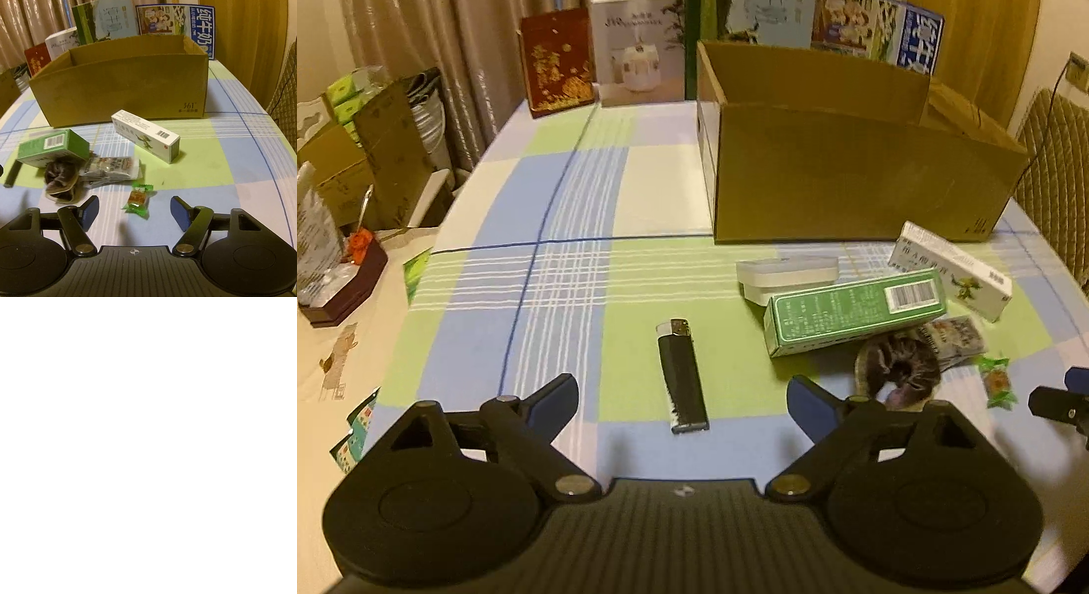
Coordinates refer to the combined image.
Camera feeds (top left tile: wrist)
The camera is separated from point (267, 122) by 30.5 centimeters.
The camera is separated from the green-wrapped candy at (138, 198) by 19.9 centimeters.
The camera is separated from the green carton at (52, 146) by 20.1 centimeters.
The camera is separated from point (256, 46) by 57.8 centimeters.
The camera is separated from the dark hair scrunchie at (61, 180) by 19.5 centimeters.
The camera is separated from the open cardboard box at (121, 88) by 27.7 centimeters.
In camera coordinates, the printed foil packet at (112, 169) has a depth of 21.9 centimeters.
